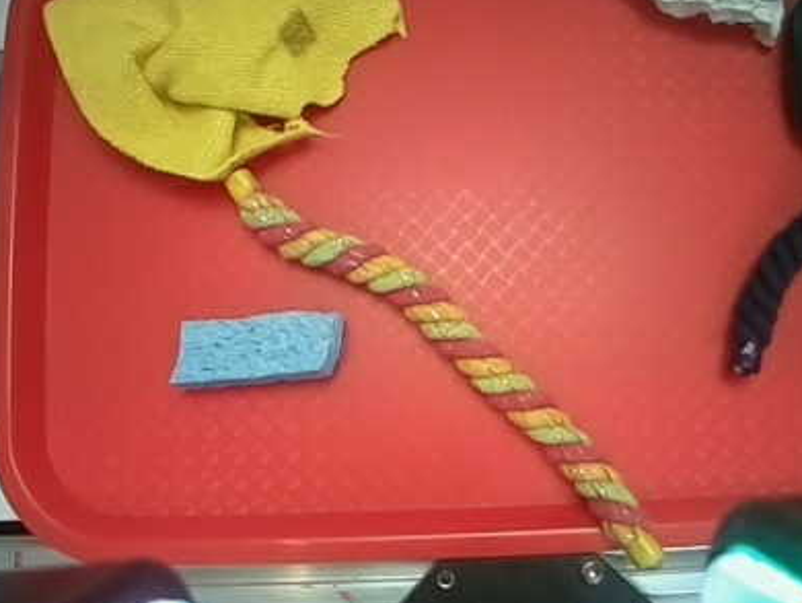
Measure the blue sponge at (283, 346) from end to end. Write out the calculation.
Real size ≈ 6.9 cm
Edge pixels: (177, 357), (343, 341)
Size in the image = sqrt((343 - 177)^2 + (357 - 341)^2) = 167 px
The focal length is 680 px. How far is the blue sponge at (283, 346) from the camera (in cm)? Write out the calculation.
Distance from the camera = focal length * real size / size in the image = 680 * 6.9 / 167 = 28.1 cm
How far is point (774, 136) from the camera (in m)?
0.29
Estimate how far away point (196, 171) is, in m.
0.27
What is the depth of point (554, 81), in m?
0.29
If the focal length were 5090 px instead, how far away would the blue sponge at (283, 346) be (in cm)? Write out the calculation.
Distance from the camera = focal length * real size / size in the image = 5090 * 6.9 / 167 = 210.3 cm
